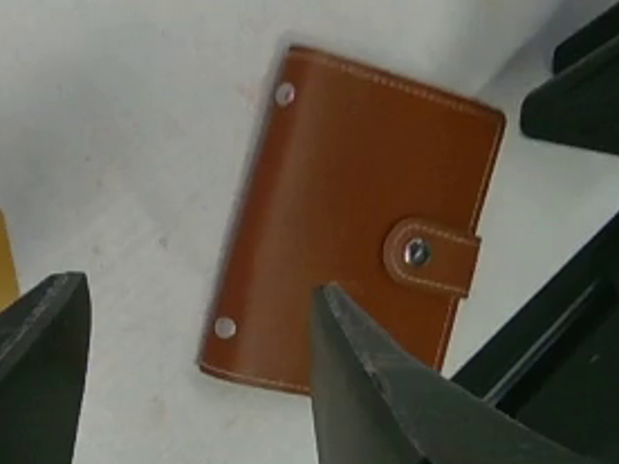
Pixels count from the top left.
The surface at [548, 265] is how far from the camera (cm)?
33.3 centimetres
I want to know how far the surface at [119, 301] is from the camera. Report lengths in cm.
26.1 centimetres
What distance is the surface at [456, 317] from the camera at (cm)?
31.7 centimetres
